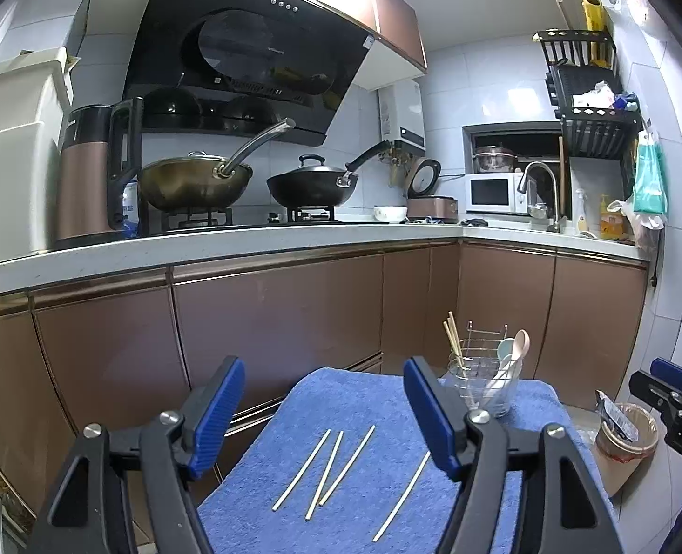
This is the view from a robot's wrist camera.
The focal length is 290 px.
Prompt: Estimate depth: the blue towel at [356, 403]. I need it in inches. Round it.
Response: approximately 21 in

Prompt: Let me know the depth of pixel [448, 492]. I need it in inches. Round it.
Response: approximately 12 in

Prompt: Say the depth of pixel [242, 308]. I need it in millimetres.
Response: approximately 512 mm

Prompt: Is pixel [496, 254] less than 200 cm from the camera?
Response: yes

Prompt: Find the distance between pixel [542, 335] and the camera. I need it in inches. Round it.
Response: approximately 38 in

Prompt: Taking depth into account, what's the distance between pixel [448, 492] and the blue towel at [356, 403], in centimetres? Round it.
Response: approximately 27 cm

